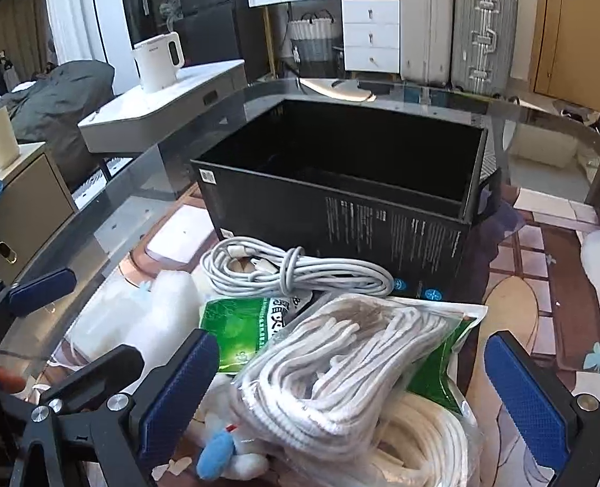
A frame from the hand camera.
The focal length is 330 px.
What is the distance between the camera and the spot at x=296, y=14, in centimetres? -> 202.7 centimetres.
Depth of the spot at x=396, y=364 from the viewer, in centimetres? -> 10.9 centimetres, roughly.
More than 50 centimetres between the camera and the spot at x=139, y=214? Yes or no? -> no
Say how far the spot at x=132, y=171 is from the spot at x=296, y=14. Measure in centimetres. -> About 231.3 centimetres, straight-line.
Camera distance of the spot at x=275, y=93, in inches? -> Looks like 21.5 inches.
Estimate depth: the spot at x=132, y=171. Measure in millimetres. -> It's 398 millimetres away.
